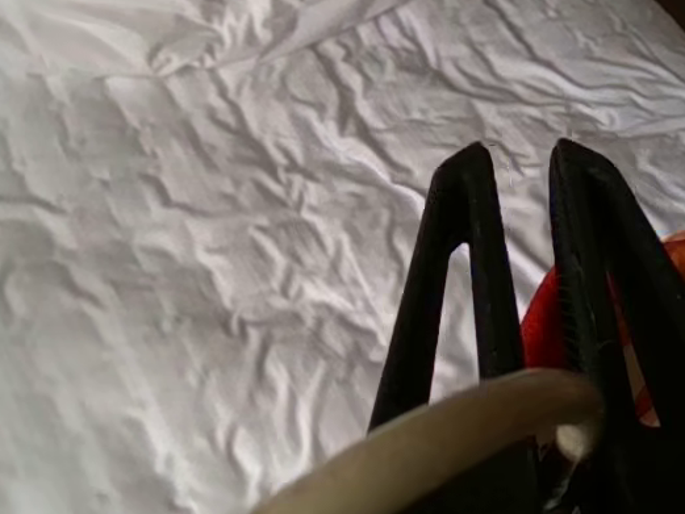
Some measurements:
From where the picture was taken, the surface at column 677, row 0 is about 1983 millimetres away.
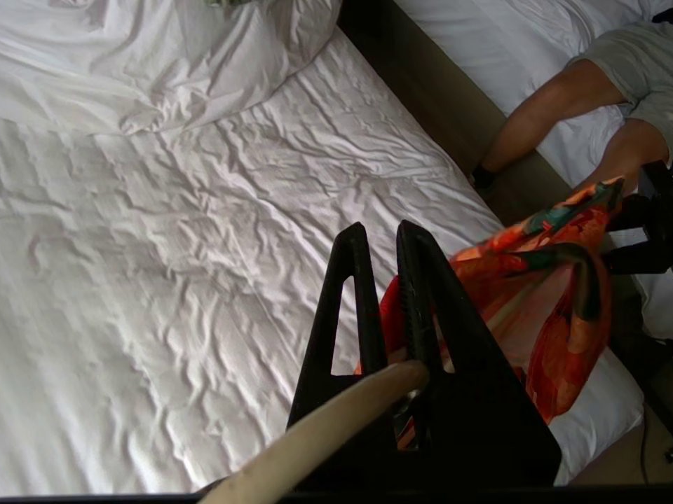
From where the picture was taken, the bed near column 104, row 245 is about 861 millimetres away.
